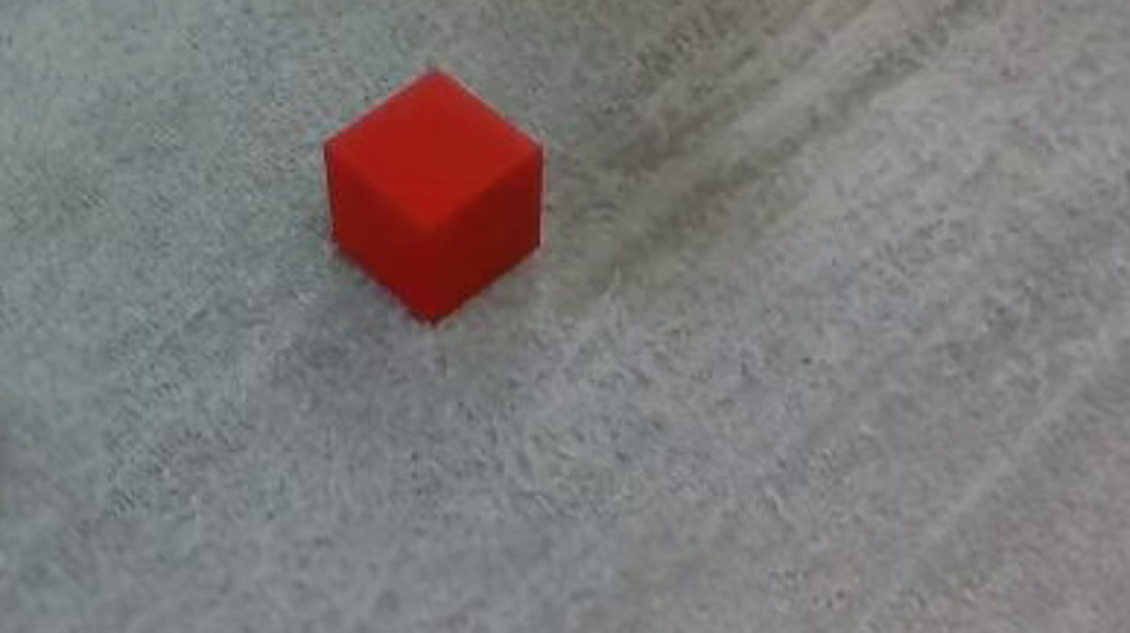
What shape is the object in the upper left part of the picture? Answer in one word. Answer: Cube
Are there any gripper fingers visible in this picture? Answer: No, there are no gripper fingers in view.
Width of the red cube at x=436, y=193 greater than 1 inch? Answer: yes
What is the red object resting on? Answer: It is resting on a grey, fuzzy-looking surface.
